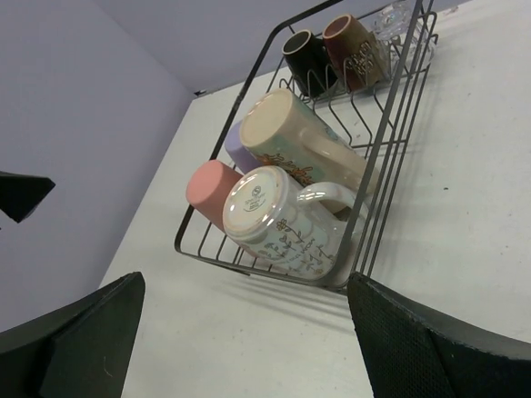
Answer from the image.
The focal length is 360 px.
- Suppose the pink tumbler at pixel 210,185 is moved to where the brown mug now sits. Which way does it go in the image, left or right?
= right
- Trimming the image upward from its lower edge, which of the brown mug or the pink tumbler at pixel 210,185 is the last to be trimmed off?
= the brown mug
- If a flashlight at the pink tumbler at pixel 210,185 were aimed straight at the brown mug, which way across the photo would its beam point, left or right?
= right
